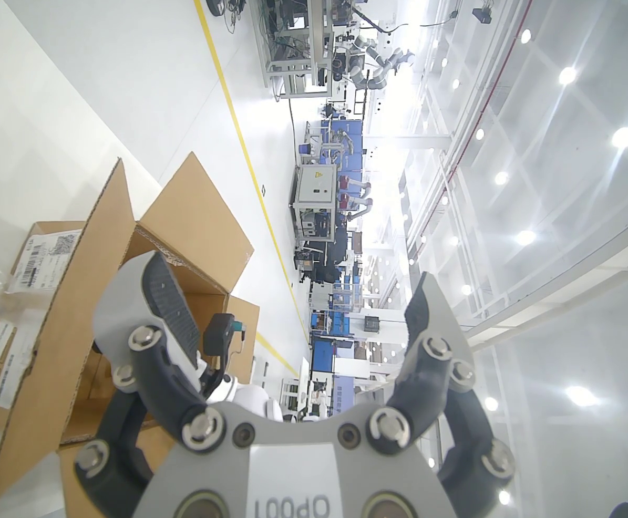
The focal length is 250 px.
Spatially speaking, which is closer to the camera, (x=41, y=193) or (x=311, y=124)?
(x=41, y=193)

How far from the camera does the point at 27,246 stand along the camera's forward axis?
0.297 meters

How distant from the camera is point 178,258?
371mm

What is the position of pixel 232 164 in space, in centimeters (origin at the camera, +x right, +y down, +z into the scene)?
(-78.4, -90.8, 237.6)

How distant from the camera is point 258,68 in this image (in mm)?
2839

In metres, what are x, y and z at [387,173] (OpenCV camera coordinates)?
(2.168, -2.538, 7.491)

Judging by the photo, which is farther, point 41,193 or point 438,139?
point 438,139

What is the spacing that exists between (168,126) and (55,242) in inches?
58.97

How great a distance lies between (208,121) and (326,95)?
2317 mm

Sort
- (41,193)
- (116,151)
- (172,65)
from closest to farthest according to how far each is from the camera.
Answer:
(41,193) → (116,151) → (172,65)

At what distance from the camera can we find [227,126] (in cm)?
221.2

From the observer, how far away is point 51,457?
0.306 m

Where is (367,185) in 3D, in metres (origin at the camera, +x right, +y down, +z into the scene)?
(1.185, -1.644, 5.683)

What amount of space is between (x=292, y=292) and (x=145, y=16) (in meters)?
4.580

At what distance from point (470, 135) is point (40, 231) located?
7355 mm

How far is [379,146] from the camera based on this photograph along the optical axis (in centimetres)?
701.9

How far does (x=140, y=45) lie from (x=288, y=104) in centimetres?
343.7

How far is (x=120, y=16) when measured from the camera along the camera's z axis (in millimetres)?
1026

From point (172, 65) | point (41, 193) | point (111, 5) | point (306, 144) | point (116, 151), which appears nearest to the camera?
point (41, 193)

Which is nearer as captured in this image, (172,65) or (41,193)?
(41,193)

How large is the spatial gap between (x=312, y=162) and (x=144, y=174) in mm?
5541

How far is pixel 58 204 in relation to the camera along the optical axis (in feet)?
1.095

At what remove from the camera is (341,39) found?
3551 millimetres
